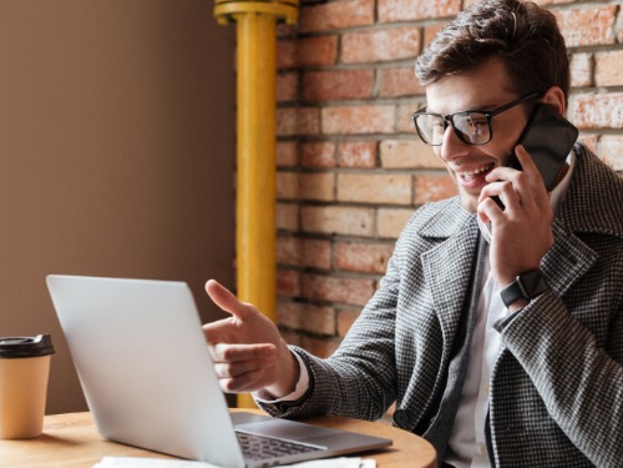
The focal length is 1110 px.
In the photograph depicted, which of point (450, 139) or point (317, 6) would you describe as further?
point (317, 6)

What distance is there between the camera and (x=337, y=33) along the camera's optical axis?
8.91 feet

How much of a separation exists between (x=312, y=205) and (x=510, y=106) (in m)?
1.15

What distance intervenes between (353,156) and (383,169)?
0.10 metres

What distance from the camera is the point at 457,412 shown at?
1.78m

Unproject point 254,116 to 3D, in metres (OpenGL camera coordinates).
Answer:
(-0.14, 0.29, -2.72)

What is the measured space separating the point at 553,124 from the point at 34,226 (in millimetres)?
1282

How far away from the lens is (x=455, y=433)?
1787 millimetres

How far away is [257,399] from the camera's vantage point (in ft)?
5.66

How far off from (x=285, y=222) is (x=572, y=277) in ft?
4.30

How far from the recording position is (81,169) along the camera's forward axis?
260 centimetres

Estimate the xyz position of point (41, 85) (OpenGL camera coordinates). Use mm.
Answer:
(-605, 333, -2511)

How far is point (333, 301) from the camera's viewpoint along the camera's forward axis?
2766 mm

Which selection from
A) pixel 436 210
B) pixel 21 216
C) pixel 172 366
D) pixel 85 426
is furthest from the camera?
pixel 21 216

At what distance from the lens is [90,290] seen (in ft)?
4.82

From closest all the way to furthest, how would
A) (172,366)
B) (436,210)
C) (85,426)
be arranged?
(172,366) → (85,426) → (436,210)

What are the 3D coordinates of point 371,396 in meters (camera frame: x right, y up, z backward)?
(0.10, -0.27, -1.85)

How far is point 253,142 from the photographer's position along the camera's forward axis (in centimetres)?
272

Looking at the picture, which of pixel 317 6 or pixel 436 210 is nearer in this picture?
pixel 436 210

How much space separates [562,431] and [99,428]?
68 cm

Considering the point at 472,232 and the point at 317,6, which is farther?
the point at 317,6

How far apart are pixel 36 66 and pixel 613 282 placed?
144 centimetres

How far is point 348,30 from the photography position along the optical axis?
8.80 ft
